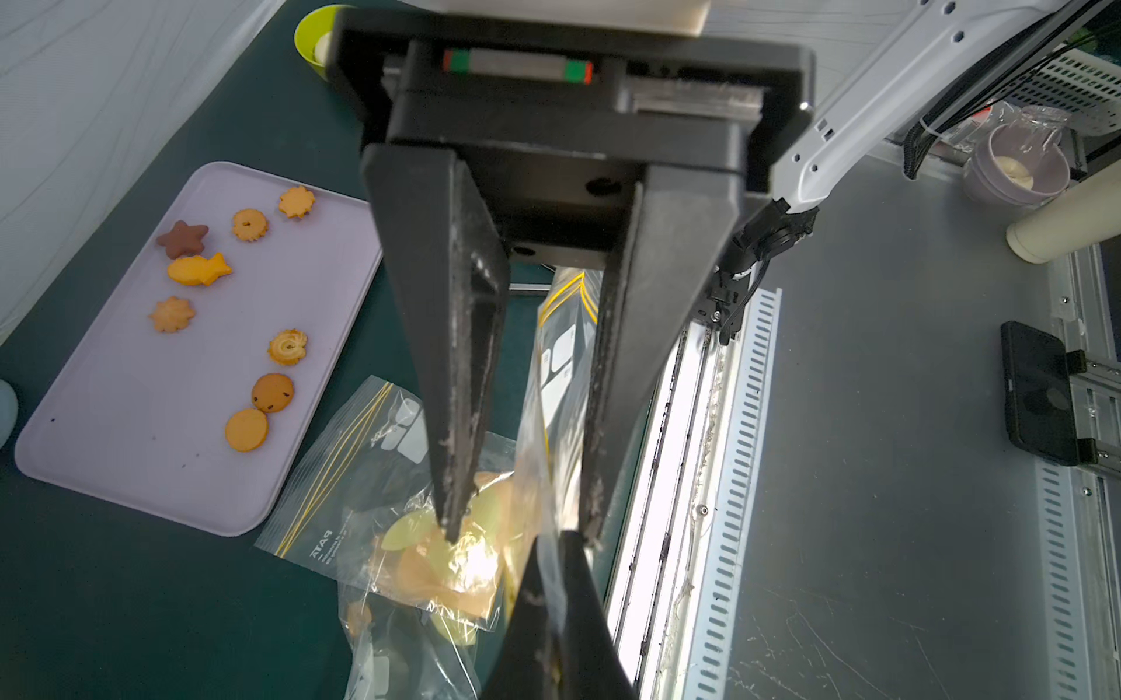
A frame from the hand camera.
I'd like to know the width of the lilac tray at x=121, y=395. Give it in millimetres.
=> 277 mm
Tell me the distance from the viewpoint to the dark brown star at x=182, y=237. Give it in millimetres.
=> 474 mm
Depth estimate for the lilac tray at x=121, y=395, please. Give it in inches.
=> 16.9 in
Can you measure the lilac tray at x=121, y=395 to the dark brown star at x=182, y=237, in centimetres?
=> 18.0 cm
